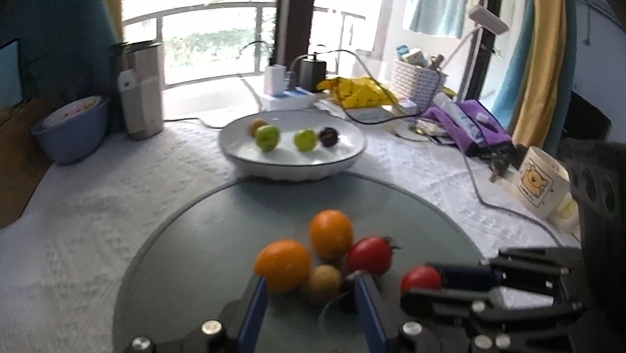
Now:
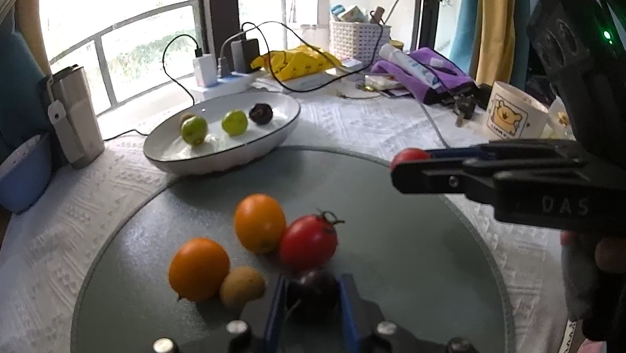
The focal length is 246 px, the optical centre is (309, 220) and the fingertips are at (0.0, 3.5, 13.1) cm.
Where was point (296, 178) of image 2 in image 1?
[355, 202]
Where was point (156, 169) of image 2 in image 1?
[225, 163]
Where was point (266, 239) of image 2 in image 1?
[337, 249]
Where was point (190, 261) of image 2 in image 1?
[279, 258]
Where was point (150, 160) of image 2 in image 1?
[226, 154]
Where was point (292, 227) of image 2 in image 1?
[360, 244]
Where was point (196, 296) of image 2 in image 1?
[281, 288]
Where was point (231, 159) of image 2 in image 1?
[306, 174]
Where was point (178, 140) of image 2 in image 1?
[250, 142]
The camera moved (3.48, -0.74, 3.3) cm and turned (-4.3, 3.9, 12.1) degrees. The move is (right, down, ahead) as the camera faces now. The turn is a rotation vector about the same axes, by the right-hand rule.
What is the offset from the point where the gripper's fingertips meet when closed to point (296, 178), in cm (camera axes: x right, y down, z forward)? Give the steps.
Match in image 1: (355, 202)
Lens distortion: small
Without the rotation = (355, 202) rotated by (4.3, -3.9, -12.1) degrees = (332, 176)
Disparity in x = 332 − 296 = 36 px
Pixels from centre = 332 − 309 = 23 px
Depth = (focal length × move right − pixels from centre × move ahead) ÷ disparity = (246 × 3.48 − 23 × 3.3) ÷ 36 = (856.08 − 75.9) ÷ 36 = 780.18 ÷ 36 = 21.7 cm
Right of the camera = (x − centre x) × depth ÷ focal length = (296 − 309) × 21.7 ÷ 246 = -1.1 cm
Down from the camera = (y − centre y) × depth ÷ focal length = (178 − 220) × 21.7 ÷ 246 = -3.7 cm
From the fingertips = (right, down, depth) − fingertips = (-1.1, -3.7, 21.7) − (0.0, 3.5, 13.1) = (-1.1, -7.2, 8.6) cm
Between the fingers? no
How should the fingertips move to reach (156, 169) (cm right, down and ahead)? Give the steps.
Match in image 1: (225, 163)
Lens distortion: too large to triangulate
Depth ≈ 23.4 cm
Right of the camera ≈ -17.2 cm
Down from the camera ≈ -5.7 cm
From the fingertips = (right, down, depth) − fingertips = (-17.2, -5.7, 23.4) − (0.0, 3.5, 13.1) = (-17.2, -9.2, 10.3) cm
Between the fingers? no
